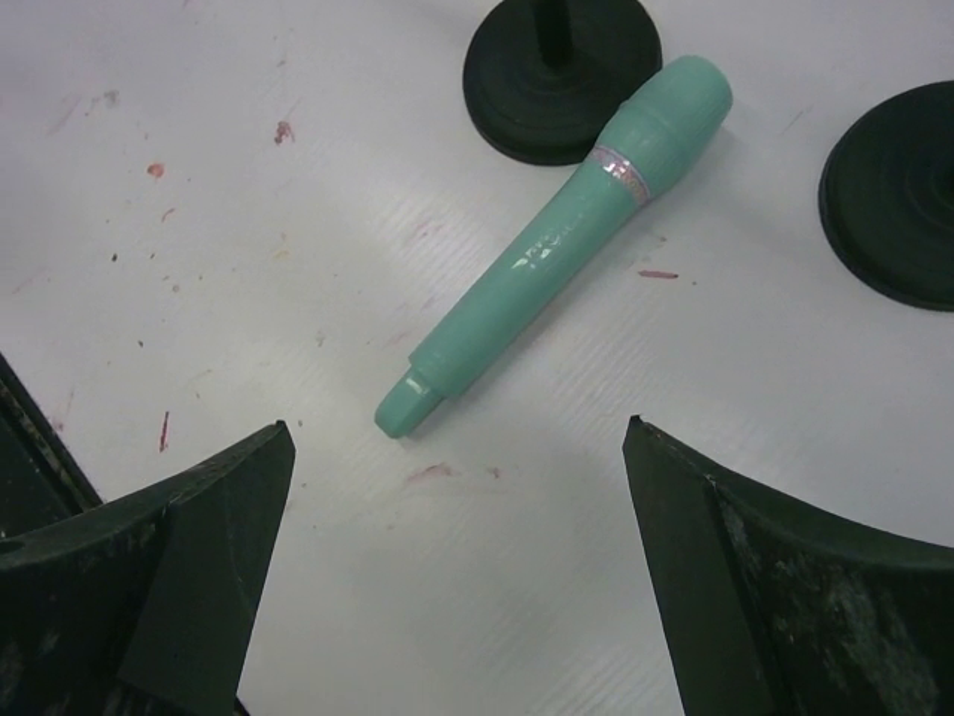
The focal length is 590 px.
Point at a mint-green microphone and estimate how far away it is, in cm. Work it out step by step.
Pixel: (661, 130)
Opposite edges: (376, 416), (721, 71)
Apparent span = sqrt((721 - 376)^2 + (416 - 71)^2) = 488 px
Actual span: about 23.2 cm
Distance = focal length * actual span / apparent span = 590 * 23.2 / 488 = 28.0 cm
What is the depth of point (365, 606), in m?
0.299
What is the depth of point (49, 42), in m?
0.423
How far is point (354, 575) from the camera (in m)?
0.304
